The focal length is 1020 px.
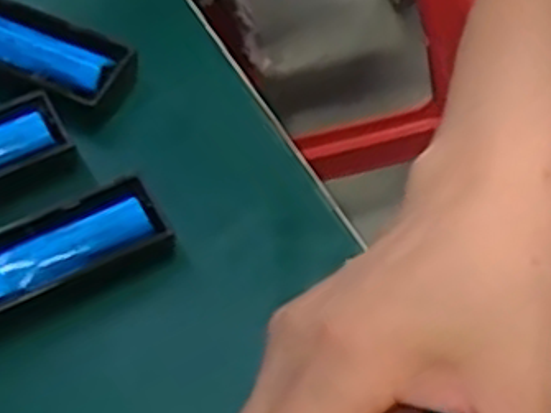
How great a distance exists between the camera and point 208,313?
41.7 centimetres

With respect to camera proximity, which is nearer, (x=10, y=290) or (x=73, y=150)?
(x=10, y=290)

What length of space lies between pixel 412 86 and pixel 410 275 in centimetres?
109.9

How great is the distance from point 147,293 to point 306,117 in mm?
961

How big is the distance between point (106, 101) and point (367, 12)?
3.437 feet

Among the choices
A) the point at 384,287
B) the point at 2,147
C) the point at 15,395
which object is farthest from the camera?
the point at 2,147

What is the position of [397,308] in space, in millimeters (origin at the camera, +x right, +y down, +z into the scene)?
(33, 28, 276)

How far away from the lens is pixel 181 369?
1.335 feet

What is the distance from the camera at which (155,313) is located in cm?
41.7

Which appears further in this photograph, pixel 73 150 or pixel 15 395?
pixel 73 150

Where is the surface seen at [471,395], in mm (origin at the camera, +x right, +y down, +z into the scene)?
(53, 52, 273)

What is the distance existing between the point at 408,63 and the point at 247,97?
0.955 m

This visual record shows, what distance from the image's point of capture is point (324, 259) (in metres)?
0.424

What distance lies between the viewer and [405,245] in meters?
0.305

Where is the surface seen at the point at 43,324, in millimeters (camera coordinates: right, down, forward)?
(-91, 47, 414)

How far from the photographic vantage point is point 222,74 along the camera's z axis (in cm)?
48.8

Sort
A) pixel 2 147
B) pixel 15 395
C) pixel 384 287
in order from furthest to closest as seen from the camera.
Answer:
1. pixel 2 147
2. pixel 15 395
3. pixel 384 287

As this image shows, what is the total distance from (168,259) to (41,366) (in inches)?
2.57

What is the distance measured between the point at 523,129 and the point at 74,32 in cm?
22.8

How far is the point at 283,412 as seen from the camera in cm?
26.8

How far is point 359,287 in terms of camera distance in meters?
0.292

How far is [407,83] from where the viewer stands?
4.503ft
